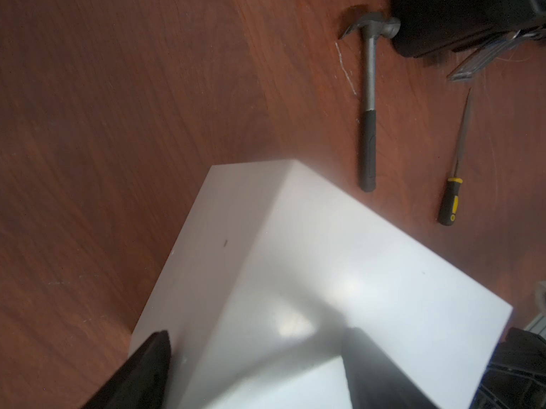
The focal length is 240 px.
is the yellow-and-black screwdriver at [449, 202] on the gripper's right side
Yes
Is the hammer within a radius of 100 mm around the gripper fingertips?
No
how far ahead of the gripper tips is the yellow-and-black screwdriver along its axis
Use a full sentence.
Along the tool axis, the yellow-and-black screwdriver sits beyond the tool tip by 224 mm.
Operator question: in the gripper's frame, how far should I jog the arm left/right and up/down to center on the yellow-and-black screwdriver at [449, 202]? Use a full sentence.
The in-plane displacement from the gripper axis to the yellow-and-black screwdriver at [449, 202] amounts to 259 mm to the right and 61 mm down.
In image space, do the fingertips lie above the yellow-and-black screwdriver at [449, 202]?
No.
